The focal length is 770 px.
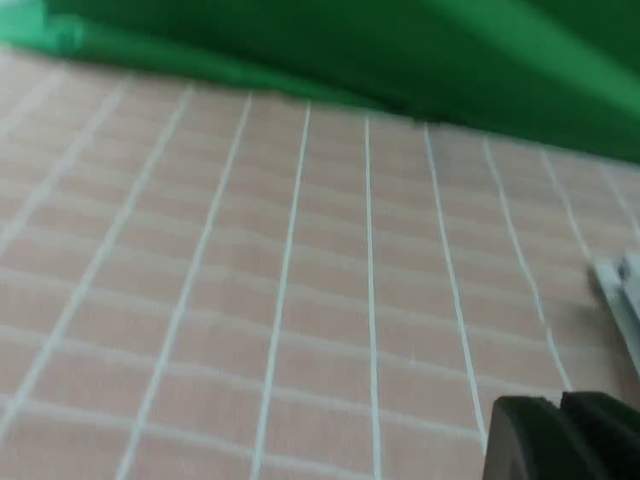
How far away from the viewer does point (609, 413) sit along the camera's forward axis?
111 mm

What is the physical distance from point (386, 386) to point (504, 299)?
0.389ft

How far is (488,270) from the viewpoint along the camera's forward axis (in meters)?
0.48

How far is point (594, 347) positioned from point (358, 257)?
0.14 meters

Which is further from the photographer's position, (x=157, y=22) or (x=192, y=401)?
(x=157, y=22)

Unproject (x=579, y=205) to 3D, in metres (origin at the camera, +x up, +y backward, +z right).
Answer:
(0.025, -0.575, 0.187)

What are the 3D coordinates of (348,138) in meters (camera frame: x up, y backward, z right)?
(0.080, -0.608, 0.022)

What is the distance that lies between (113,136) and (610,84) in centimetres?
38.8

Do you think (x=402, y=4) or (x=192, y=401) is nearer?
(x=192, y=401)

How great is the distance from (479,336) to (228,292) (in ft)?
0.46

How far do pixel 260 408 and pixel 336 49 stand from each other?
1.202 feet

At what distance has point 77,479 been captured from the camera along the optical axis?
295 millimetres

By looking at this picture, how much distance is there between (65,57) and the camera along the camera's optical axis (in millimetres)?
641

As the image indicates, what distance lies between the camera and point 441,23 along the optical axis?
60.4 centimetres

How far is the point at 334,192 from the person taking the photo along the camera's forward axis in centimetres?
53.1

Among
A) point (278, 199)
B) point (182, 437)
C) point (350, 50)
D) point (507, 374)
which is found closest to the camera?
point (182, 437)

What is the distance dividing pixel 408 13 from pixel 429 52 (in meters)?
0.04

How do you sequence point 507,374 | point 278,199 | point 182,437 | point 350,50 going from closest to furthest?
point 182,437, point 507,374, point 278,199, point 350,50

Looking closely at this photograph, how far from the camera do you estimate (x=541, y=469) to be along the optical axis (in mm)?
99

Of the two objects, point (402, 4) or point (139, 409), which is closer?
point (139, 409)

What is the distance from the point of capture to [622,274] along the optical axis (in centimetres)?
42.8

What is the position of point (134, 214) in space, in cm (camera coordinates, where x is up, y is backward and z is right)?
(1.6, -46.3, -11.4)

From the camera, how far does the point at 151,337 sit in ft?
1.23
